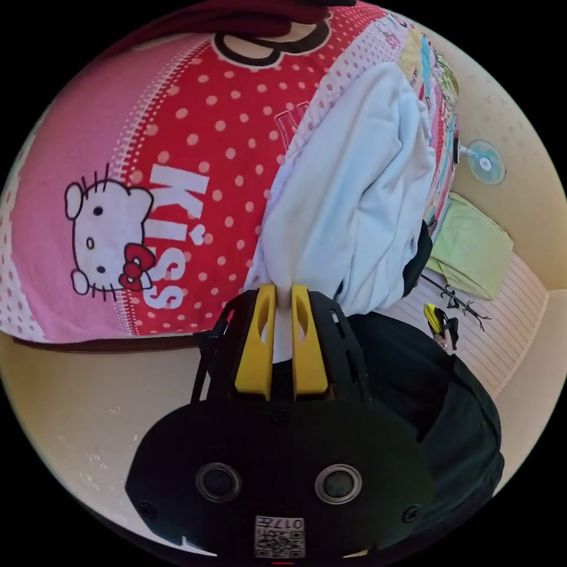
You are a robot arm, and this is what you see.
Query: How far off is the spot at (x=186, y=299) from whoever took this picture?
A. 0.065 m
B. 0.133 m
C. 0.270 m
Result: B
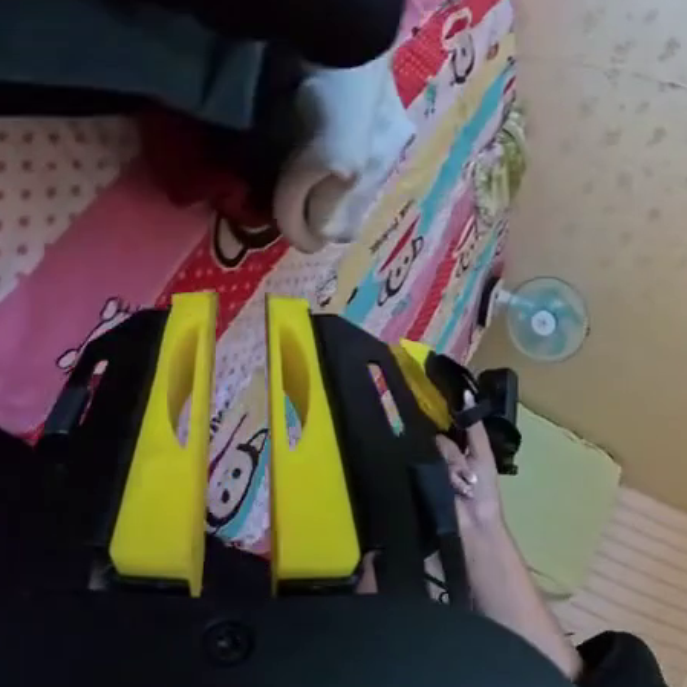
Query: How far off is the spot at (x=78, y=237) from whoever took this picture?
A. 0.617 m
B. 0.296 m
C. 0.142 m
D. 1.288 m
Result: B
